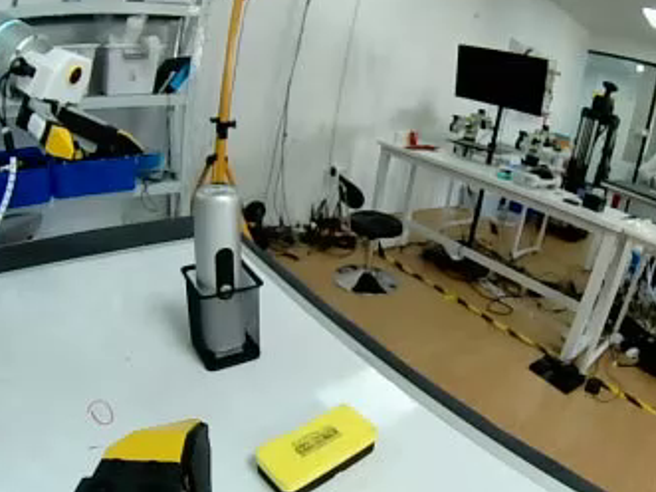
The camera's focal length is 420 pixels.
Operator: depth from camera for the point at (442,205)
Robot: Roughly 3.92 meters from the viewpoint.
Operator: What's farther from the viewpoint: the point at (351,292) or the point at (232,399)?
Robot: The point at (351,292) is more distant.
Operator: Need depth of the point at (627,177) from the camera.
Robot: Approximately 4.48 meters.
